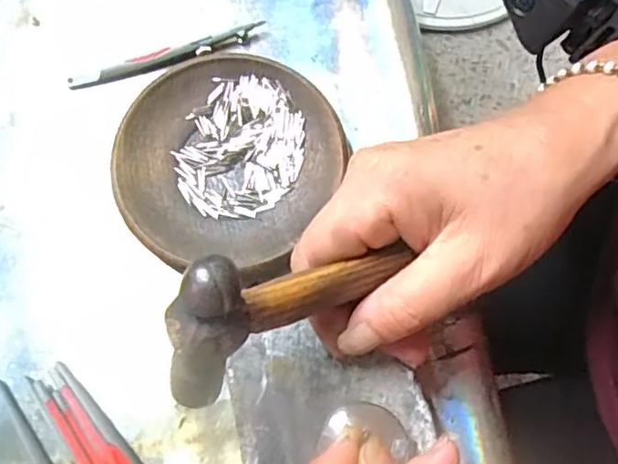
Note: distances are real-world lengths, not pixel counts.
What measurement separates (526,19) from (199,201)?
17.2 cm

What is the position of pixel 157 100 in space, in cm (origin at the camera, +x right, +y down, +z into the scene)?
(-7.8, -6.7, 31.2)

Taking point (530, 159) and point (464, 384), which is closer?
point (530, 159)

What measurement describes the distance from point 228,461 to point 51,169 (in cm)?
17.2

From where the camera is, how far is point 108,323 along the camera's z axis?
0.294 meters

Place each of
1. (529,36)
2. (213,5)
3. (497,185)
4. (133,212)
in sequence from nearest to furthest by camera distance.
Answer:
1. (497,185)
2. (529,36)
3. (133,212)
4. (213,5)

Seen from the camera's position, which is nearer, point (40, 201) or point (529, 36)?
point (529, 36)

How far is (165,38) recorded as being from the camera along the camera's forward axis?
0.330m

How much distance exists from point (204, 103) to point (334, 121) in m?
0.069

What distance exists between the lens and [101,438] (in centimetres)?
27.5

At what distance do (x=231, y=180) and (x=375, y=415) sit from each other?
0.140m

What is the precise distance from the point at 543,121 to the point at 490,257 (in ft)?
0.184

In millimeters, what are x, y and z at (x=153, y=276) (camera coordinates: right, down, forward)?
(-77, 22, 301)

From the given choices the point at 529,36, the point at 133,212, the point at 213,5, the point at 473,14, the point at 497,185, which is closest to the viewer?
the point at 497,185

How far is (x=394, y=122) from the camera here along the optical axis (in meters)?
0.324

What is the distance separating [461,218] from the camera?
0.208 metres

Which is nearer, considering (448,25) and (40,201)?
(40,201)

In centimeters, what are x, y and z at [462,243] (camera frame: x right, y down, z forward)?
(5.3, 0.4, 20.7)

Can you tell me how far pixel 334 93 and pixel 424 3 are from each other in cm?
66.1

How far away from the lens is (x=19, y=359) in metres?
0.288

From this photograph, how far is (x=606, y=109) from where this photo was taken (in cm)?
22.4

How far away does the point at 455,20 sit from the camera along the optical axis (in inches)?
36.21

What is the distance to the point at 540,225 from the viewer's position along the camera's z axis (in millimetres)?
209
